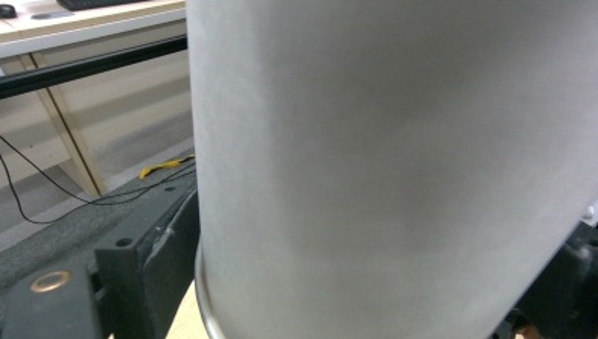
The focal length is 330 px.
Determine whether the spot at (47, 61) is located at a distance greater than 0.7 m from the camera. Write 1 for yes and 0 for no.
1
